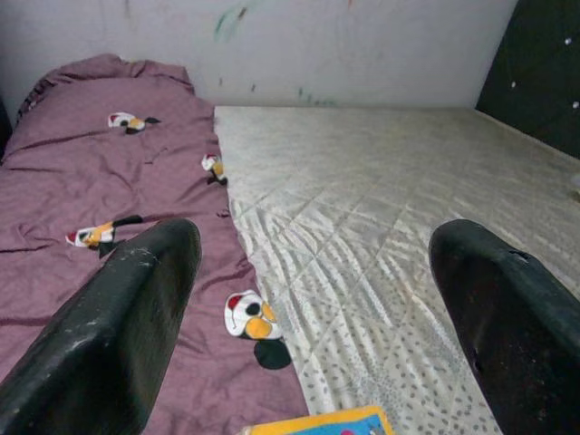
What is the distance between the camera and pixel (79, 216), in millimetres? I'd say 645 mm.
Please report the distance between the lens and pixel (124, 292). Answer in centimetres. It's roughly 6.3 cm from the lens.
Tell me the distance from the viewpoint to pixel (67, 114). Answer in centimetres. Looks like 90.6 cm.
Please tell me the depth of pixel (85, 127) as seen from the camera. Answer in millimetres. Its depth is about 885 mm.
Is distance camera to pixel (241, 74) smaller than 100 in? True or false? true
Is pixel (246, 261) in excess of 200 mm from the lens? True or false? true
